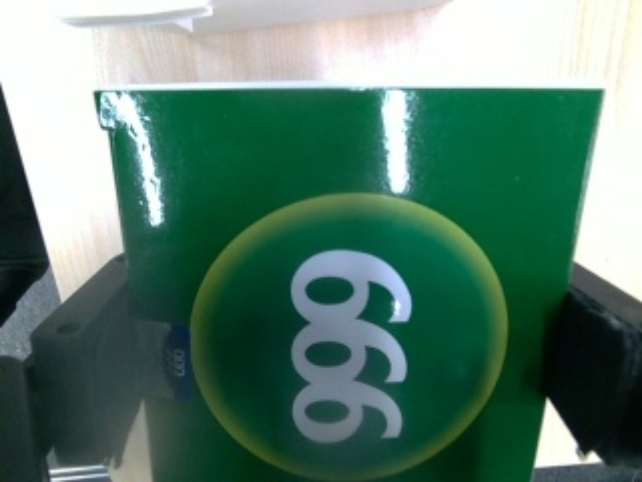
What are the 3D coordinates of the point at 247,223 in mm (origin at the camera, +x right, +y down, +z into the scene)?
(-12, -3, 71)

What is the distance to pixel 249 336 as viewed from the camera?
0.076m

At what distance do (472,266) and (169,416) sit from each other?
0.201 feet

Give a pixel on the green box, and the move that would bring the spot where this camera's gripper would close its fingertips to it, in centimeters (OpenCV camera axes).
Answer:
[352,272], offset (0.3, -0.1, -4.0)

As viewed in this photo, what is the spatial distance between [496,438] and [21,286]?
0.522 meters

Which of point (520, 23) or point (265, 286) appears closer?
point (265, 286)

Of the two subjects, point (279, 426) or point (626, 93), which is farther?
point (626, 93)

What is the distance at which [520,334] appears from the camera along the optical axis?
7.8 centimetres

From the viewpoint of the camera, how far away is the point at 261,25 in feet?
0.730

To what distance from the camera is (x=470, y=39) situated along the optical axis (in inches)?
9.34

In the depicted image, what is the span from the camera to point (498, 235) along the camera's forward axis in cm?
7.3

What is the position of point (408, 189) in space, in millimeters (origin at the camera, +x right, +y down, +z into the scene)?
(14, -8, 70)

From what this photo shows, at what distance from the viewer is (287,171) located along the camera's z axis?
69 mm

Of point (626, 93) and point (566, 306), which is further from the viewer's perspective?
point (626, 93)

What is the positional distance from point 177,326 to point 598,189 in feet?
0.902

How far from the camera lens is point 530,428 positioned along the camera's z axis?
0.274 feet

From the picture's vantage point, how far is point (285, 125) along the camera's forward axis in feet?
0.220

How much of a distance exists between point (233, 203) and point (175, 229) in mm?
11
